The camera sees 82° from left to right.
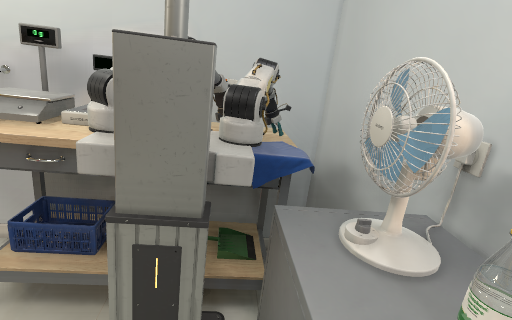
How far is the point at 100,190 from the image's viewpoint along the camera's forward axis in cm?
191.5

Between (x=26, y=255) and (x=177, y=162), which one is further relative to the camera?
(x=26, y=255)

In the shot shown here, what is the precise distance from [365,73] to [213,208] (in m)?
1.265

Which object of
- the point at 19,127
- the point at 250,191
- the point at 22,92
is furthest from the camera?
the point at 250,191

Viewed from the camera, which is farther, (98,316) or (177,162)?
(98,316)

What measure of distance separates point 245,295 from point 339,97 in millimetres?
1239

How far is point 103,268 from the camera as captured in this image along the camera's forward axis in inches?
56.15

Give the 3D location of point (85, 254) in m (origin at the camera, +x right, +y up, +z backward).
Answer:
(-0.861, -0.477, -1.499)

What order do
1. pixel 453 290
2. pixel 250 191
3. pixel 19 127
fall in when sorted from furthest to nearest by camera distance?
1. pixel 250 191
2. pixel 19 127
3. pixel 453 290

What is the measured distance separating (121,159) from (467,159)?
0.802 meters

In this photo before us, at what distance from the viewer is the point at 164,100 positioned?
59.1cm

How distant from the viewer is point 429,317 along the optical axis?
18.67 inches

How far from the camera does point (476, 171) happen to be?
2.356ft

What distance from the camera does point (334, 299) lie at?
1.600 feet

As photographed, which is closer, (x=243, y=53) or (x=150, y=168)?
(x=150, y=168)

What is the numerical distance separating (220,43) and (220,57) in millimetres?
76

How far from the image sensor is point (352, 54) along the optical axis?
1.517 metres

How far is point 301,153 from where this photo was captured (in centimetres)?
133.7

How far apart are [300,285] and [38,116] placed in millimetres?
1329

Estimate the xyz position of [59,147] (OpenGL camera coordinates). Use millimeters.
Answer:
(-799, 51, -1208)

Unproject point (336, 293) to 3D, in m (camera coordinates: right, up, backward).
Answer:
(0.136, -0.225, -0.502)

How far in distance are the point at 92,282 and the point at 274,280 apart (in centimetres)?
113.1

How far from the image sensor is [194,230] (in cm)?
66.7
